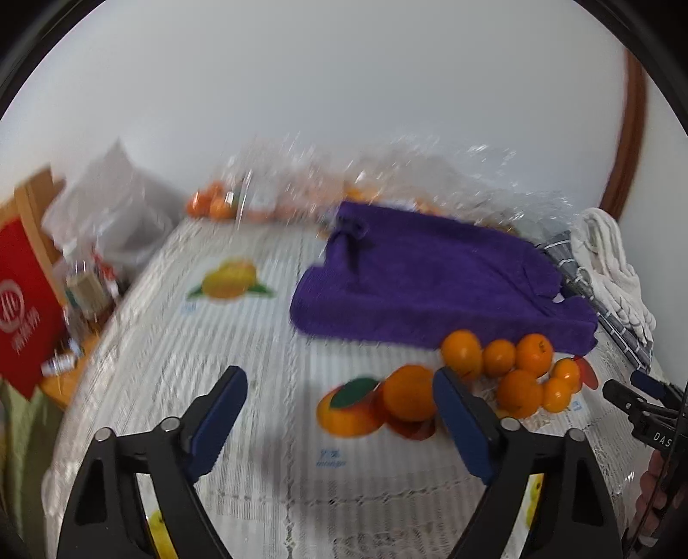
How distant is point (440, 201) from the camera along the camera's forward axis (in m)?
0.38

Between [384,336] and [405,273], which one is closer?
[384,336]

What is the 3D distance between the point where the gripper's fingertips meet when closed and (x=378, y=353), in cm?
7.9

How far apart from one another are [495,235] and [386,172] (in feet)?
0.65

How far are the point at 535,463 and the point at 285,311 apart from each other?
20.6 centimetres

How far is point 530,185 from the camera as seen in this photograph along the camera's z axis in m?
0.43

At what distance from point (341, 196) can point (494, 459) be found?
34.7cm

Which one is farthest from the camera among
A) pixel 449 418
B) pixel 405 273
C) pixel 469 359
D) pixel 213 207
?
pixel 213 207

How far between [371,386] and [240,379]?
105mm

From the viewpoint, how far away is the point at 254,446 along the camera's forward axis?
135 mm

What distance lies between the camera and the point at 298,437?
0.474 feet

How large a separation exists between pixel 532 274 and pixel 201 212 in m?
0.50

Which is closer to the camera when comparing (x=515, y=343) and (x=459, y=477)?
(x=459, y=477)

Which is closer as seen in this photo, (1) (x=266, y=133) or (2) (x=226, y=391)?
(2) (x=226, y=391)

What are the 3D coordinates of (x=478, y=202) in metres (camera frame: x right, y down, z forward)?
(0.225, -0.158, 0.373)

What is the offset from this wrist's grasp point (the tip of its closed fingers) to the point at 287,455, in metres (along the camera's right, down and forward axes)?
(-0.031, 0.058, 0.004)

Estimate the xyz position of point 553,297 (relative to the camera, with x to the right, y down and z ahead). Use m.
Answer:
(0.301, -0.001, 0.287)

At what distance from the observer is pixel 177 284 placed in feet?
0.75

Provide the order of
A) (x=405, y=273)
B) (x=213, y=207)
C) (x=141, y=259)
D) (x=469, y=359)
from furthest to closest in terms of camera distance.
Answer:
(x=141, y=259) → (x=213, y=207) → (x=405, y=273) → (x=469, y=359)

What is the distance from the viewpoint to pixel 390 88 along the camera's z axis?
328 mm

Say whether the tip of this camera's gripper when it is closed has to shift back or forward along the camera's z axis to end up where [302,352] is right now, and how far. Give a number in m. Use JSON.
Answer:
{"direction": "forward", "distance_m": 0.064}

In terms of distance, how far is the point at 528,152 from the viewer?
1.248ft

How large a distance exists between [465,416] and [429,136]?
1.489ft

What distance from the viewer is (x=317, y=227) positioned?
1.067 ft

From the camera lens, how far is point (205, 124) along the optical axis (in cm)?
34.5

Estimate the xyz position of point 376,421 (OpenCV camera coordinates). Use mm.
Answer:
(23, 81, 159)

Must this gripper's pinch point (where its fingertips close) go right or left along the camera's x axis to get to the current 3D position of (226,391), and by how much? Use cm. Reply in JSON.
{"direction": "left", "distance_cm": 4.2}
